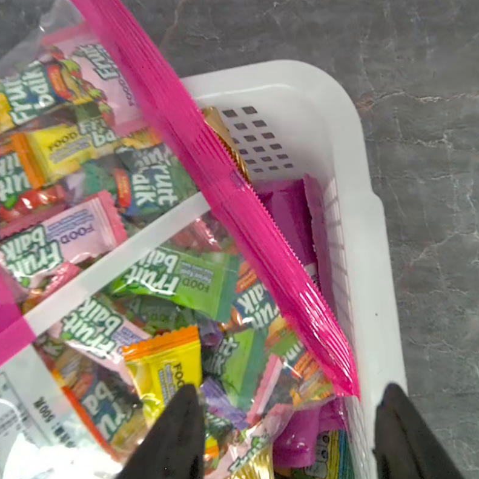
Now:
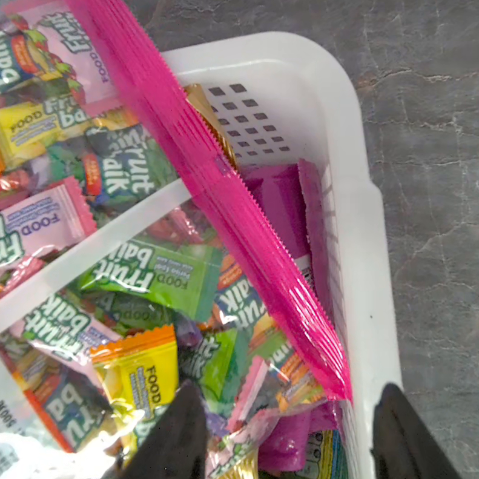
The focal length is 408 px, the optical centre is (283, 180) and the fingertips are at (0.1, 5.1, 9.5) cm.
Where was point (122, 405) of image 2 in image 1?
[152, 400]
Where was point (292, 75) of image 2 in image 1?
[299, 98]
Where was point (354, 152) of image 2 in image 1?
[357, 167]
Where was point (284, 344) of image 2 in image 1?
[296, 344]
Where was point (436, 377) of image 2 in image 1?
[435, 379]
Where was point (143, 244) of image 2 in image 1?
[169, 251]
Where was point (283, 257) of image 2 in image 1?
[293, 263]
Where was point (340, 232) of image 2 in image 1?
[345, 240]
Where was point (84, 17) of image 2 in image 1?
[112, 47]
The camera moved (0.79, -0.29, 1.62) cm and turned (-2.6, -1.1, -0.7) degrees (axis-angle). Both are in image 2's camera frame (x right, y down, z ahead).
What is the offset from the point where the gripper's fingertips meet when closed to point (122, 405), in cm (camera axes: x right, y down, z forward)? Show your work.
In image 1: (152, 400)
Lens distortion: small
Corrected for the turn = (152, 400) rotated by (2.6, 1.1, 0.7) degrees = (161, 374)
Parallax in x = 161 − 122 = 39 px
Pixels from centre = 161 − 283 = -122 px
Depth = (focal length × move right − pixels from centre × move ahead) ÷ parallax = (408 × 0.79 − (-122) × 1.62) ÷ 39 = (322.32 − (-197.64)) ÷ 39 = 519.96 ÷ 39 = 13.3 cm
Right of the camera ≈ -5.2 cm
Down from the camera ≈ 6.9 cm
From the fingertips = (right, down, depth) − fingertips = (-5.2, 6.9, 13.3) − (0.1, 5.1, 9.5) = (-5.3, 1.8, 3.8) cm
Between the fingers? no
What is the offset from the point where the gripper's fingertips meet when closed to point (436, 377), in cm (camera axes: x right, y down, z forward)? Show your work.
In image 1: (435, 379)
Lens distortion: small
Corrected for the turn = (435, 379) rotated by (2.6, 1.1, 0.7) degrees = (438, 360)
Parallax in y = 360 − 377 = -17 px
Pixels from centre = 360 − 180 = 180 px
Depth = (focal length × move down − pixels from centre × move ahead) ÷ parallax = (408 × (-0.29) − 180 × 1.62) ÷ (-17) = (-118.32 − 291.6) ÷ (-17) = -409.92 ÷ (-17) = 24.1 cm
Right of the camera ≈ 9.1 cm
Down from the camera ≈ 10.9 cm
From the fingertips = (right, down, depth) − fingertips = (9.1, 10.9, 24.1) − (0.1, 5.1, 9.5) = (9.0, 5.8, 14.6) cm
Between the fingers? no
